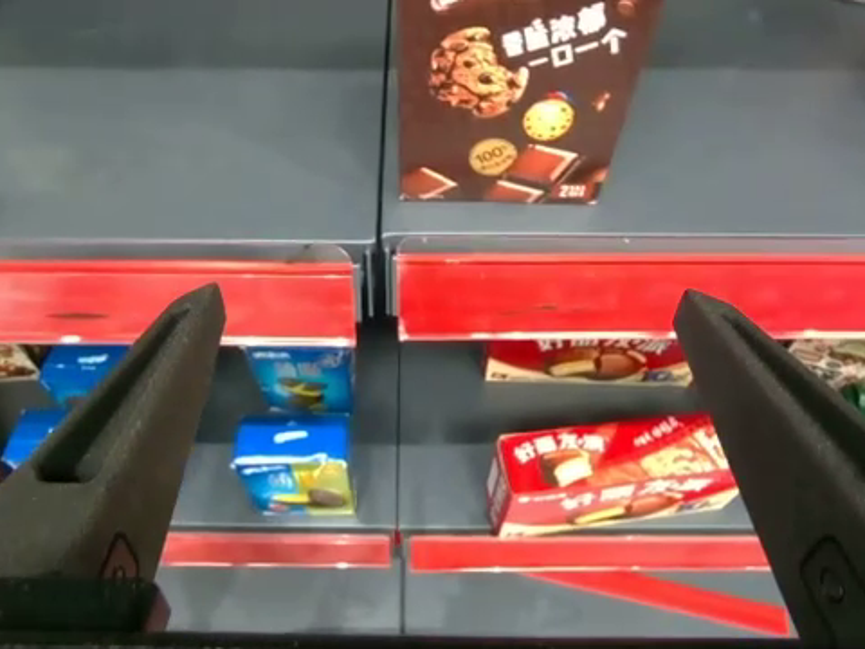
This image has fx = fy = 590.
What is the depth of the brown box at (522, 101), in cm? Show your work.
Real size ≈ 8.7 cm
Opposite edges: (400, 101), (628, 101)
Size in the image = 628 - 400 = 228 px
Depth = focal length · real size / size in the image = 590 · 8.7 / 228 = 22.5 cm
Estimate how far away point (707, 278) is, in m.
0.263
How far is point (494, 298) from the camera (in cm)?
26.7
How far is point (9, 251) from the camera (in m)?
0.257
